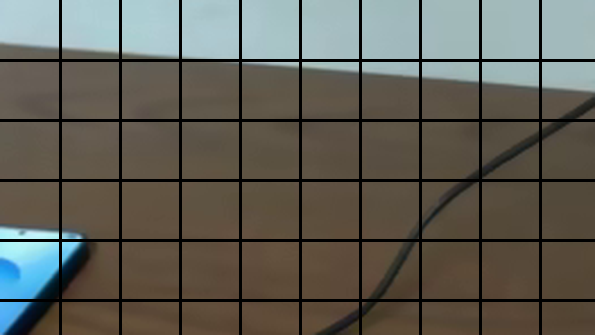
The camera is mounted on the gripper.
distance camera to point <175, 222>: 0.446 meters.
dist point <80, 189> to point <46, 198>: 0.019 meters.
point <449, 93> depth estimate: 0.591 meters.
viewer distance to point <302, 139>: 0.531 meters.
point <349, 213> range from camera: 0.447 meters.
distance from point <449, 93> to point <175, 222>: 0.258 meters.
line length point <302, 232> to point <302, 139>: 0.114 meters.
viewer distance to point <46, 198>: 0.477 meters.
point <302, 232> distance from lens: 0.433 meters.
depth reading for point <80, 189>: 0.483 meters.
